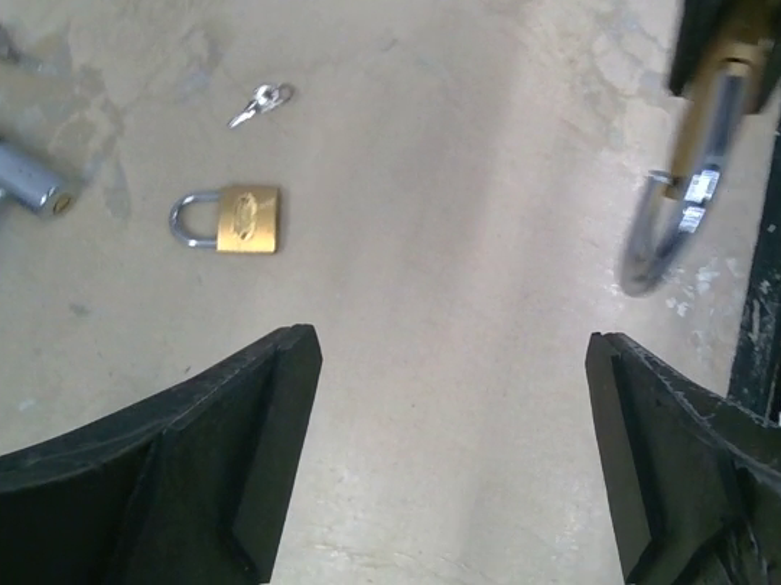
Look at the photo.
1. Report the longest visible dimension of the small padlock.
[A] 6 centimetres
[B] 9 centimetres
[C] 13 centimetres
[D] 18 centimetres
A
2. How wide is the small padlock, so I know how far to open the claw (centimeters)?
4 centimetres
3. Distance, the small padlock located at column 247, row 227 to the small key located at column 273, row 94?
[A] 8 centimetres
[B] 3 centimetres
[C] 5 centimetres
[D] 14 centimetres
A
